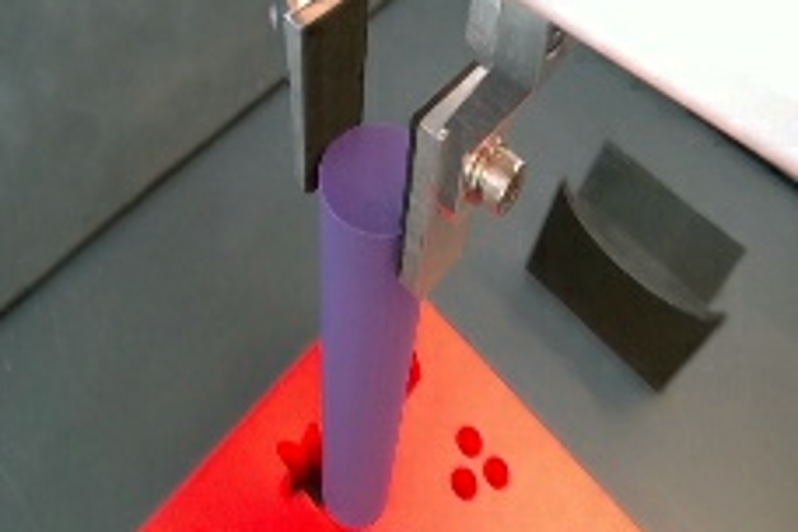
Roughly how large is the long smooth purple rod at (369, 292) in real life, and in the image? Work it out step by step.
Physical span ≈ 15.7 cm
Endpoints: (367, 127), (372, 519)
Apparent span = √((372 − 367)² + (519 − 127)²) = 392 px
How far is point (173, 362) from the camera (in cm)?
38.7
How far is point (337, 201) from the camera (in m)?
0.154
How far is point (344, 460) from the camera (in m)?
0.235
